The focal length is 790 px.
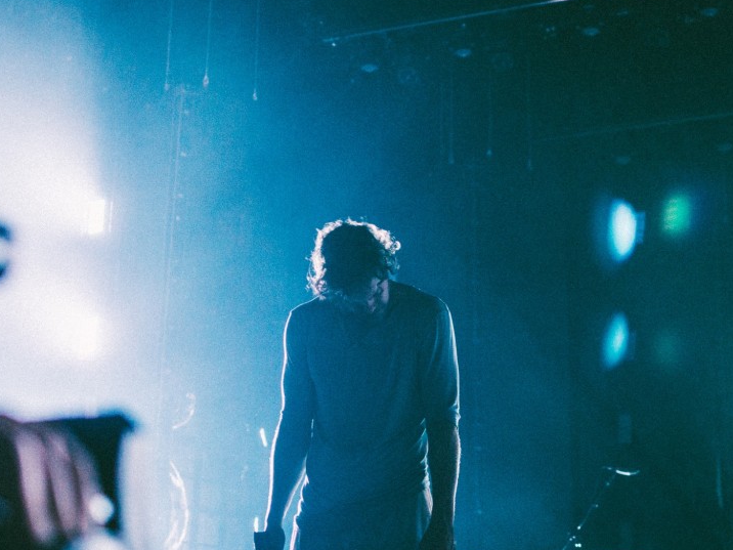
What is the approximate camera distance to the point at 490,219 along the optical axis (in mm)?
7352

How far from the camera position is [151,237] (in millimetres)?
6378

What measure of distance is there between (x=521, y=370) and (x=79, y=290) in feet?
12.8

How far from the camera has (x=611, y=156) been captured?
7.55 metres

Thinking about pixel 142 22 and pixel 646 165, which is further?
pixel 646 165

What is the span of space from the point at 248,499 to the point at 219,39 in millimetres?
3768

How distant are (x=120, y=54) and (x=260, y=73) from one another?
1.29 metres

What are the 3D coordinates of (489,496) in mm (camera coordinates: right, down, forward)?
(1094, 1964, 6999)

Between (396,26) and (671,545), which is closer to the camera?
(396,26)

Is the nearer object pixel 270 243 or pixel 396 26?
pixel 396 26

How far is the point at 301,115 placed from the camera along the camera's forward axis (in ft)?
23.0

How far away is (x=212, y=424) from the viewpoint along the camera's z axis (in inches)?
263

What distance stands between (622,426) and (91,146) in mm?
5202

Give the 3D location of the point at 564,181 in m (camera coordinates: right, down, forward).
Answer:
(1.87, -0.88, 7.50)

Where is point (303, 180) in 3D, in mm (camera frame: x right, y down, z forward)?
(-569, -848, 7093)

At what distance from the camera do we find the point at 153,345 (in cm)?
633

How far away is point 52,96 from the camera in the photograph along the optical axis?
4.97 m

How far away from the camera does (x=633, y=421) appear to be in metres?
7.32

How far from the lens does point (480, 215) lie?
7.35 m

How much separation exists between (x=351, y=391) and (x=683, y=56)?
208 inches

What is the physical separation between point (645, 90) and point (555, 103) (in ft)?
2.47
